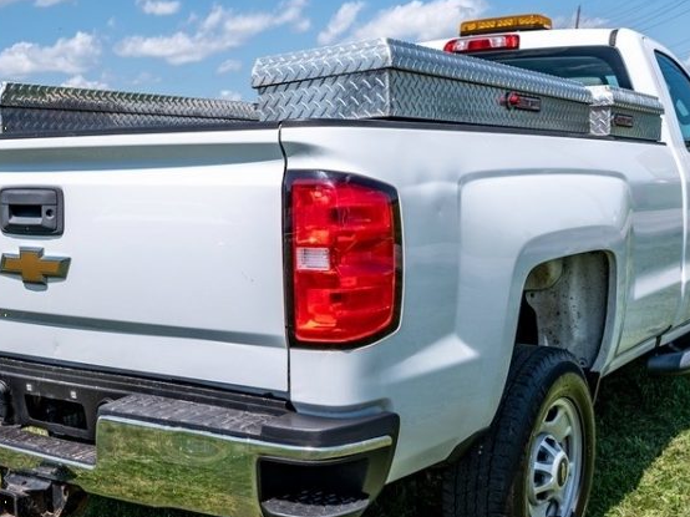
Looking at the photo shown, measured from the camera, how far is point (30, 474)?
8.80 ft

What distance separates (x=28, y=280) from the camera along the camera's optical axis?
282 centimetres

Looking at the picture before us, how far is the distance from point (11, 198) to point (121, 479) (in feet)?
3.09

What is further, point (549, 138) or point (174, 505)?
point (549, 138)

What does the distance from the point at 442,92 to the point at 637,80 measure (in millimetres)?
2180

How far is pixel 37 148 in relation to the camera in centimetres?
275

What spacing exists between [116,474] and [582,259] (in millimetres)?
2054

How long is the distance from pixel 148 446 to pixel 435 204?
100 cm

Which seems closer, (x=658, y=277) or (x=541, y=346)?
(x=541, y=346)

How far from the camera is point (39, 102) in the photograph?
3.45 metres

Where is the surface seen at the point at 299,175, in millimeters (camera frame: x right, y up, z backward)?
(-112, 205, -2308)

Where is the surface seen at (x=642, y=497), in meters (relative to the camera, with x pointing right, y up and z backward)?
(1.29, -1.04, -3.96)

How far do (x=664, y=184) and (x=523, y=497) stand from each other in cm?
183

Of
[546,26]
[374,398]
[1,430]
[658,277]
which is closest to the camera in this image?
[374,398]

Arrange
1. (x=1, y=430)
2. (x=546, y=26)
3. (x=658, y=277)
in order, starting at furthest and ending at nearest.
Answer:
(x=546, y=26) → (x=658, y=277) → (x=1, y=430)

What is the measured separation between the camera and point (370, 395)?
2.36 m

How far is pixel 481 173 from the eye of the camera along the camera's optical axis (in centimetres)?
274

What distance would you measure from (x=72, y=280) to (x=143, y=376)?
36 cm

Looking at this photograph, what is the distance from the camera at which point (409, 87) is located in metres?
2.61

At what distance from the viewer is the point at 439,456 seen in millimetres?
2725

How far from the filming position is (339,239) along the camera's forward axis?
2.28 metres

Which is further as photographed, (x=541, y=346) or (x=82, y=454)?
(x=541, y=346)

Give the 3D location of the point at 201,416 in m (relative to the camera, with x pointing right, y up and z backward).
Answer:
(-0.38, -0.41, -2.40)
